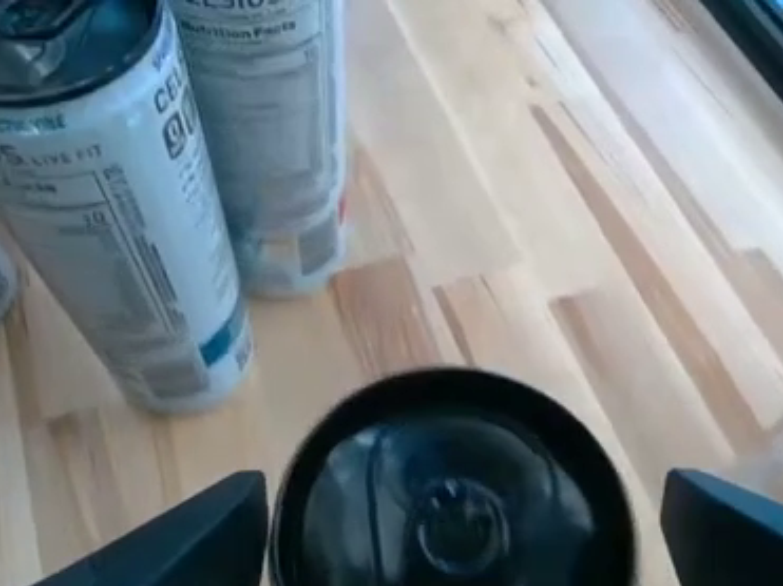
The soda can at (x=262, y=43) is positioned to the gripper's left.
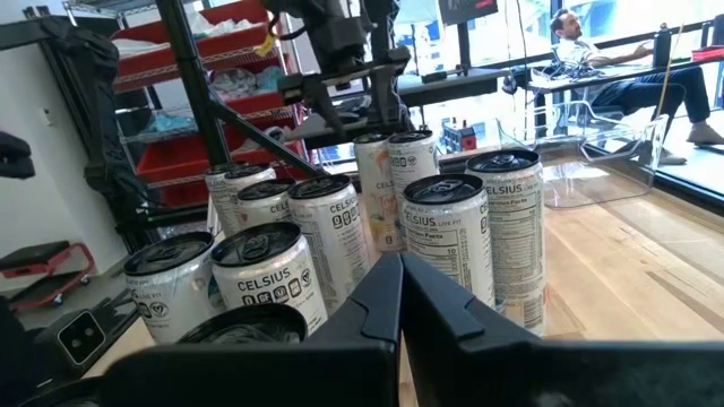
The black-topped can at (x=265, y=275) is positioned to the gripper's left.
